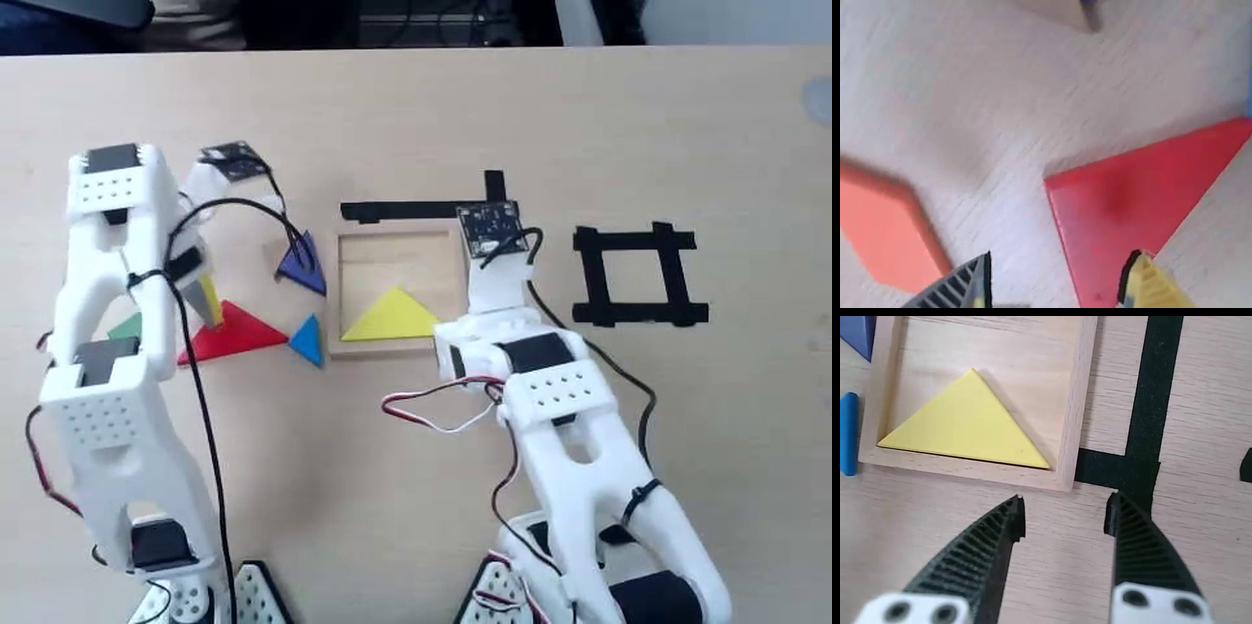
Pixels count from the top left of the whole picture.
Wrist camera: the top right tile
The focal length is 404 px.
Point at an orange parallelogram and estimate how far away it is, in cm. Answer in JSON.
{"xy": [872, 223], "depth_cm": 13.8}
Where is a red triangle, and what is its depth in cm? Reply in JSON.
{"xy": [1138, 200], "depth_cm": 13.8}
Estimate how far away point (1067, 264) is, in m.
0.150
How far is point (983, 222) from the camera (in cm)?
14.3
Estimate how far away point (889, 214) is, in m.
0.136
